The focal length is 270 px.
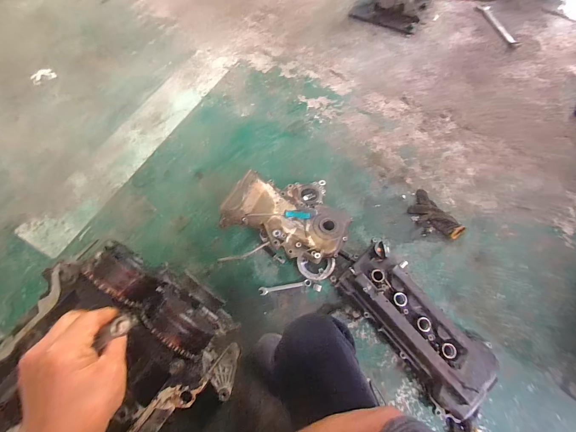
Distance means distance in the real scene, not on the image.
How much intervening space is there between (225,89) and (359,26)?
77.0 cm

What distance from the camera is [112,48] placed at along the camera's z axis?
1.352m

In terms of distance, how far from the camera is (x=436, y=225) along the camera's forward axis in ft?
3.158

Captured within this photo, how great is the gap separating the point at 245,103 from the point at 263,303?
0.822 m

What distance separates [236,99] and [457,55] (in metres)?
1.024

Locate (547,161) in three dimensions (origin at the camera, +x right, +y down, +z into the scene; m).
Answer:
(1.020, -0.213, 1.055)

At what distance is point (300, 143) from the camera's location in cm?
107.9

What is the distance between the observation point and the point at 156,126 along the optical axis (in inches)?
44.83

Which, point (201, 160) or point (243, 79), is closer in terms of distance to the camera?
point (201, 160)

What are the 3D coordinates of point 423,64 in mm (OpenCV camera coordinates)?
(649, -727, 1288)

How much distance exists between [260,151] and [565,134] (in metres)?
1.210

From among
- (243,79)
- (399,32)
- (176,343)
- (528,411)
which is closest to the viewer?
(176,343)

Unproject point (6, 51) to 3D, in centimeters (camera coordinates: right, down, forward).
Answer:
(-143.3, -83.6, 136.4)

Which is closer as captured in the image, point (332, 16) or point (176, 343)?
point (176, 343)

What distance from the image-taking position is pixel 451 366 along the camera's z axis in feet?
2.328

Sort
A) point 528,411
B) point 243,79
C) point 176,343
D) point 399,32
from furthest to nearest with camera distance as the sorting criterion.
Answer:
point 399,32 > point 243,79 > point 528,411 > point 176,343

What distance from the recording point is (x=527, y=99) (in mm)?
1177

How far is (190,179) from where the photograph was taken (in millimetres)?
1034

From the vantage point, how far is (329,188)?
39.92 inches

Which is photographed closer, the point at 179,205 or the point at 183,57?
the point at 179,205

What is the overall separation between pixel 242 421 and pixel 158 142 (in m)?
1.023

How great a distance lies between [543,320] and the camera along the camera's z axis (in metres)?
0.832

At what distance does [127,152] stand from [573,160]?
1.741 metres
